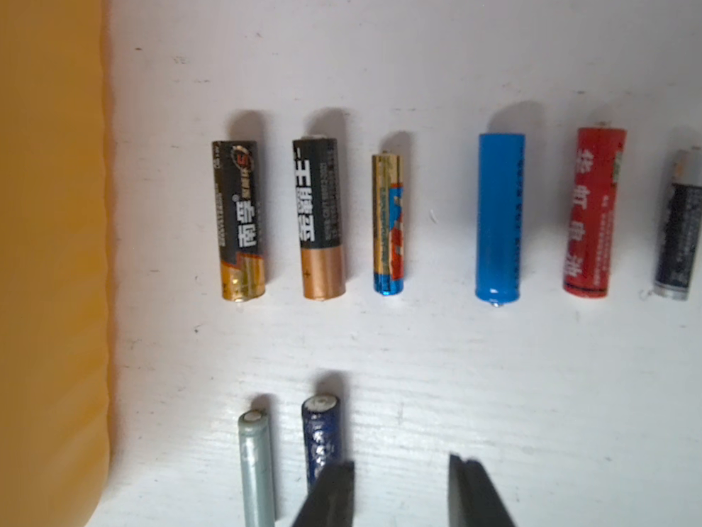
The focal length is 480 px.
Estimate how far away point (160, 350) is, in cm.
17.3
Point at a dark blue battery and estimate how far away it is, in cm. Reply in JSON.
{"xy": [500, 147], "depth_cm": 14.0}
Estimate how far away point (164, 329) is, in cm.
17.1
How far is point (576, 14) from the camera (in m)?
0.144
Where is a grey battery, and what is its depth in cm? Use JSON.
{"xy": [694, 165], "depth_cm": 13.8}
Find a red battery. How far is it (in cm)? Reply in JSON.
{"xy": [600, 141], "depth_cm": 13.5}
